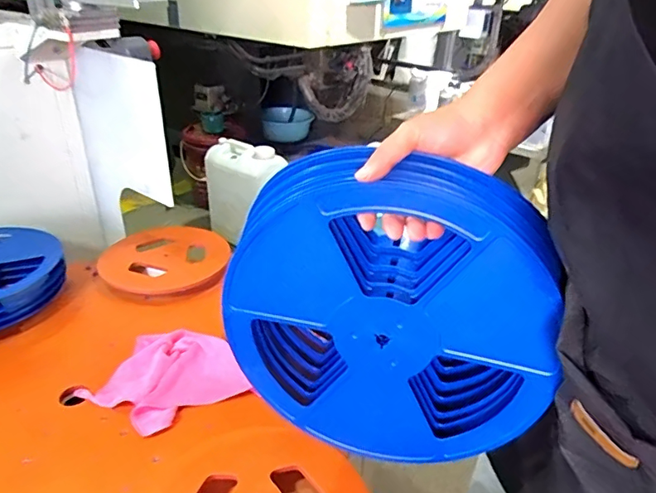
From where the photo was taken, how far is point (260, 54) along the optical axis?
2131 millimetres

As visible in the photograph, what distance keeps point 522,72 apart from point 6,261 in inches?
38.02

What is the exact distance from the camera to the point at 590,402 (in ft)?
1.292

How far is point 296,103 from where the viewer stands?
8.586 ft

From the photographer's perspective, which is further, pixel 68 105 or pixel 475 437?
pixel 68 105

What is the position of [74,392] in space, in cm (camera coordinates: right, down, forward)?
(-39.1, 22.4, 79.7)

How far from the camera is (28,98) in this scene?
1.107 m

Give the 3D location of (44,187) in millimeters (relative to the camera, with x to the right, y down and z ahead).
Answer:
(-746, -155, 1361)

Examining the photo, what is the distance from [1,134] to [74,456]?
794 mm

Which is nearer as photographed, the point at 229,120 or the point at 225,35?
the point at 225,35

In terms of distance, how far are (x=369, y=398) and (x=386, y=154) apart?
266mm

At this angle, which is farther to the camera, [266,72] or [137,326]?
[266,72]

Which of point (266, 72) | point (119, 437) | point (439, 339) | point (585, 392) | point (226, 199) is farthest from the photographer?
point (266, 72)

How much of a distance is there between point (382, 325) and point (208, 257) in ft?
2.232

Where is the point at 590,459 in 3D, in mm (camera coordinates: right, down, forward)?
(223, 181, 440)

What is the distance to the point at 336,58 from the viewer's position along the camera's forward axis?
94.03 inches

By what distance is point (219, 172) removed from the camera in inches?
74.30

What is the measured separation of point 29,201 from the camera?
136.0cm

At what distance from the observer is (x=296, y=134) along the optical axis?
8.636ft

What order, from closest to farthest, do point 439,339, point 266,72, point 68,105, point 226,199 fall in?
point 439,339, point 68,105, point 226,199, point 266,72

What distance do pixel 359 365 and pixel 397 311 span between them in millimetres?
81

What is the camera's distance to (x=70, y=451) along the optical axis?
72.2 cm

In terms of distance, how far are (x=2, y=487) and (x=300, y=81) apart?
2.045 meters
